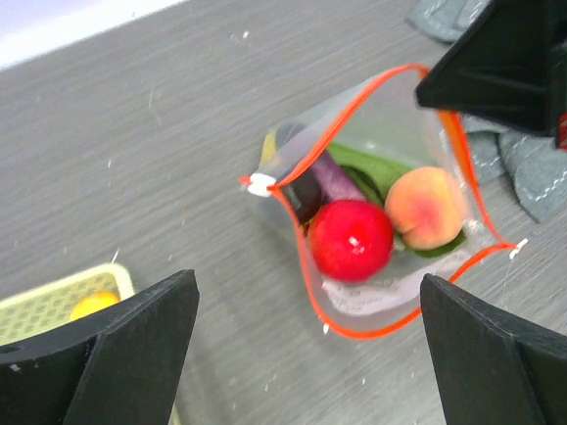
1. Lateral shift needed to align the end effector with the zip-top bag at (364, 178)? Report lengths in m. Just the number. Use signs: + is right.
+0.053
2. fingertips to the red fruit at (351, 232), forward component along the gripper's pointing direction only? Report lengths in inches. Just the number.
5.0
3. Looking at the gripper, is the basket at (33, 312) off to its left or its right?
left
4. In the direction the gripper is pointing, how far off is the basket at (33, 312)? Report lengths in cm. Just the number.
8.0
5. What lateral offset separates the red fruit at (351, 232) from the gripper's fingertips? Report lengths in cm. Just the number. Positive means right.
+3.3
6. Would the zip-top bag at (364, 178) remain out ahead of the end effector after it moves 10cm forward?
yes
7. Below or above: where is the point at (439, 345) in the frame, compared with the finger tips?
below
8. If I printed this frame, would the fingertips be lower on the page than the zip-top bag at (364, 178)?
yes
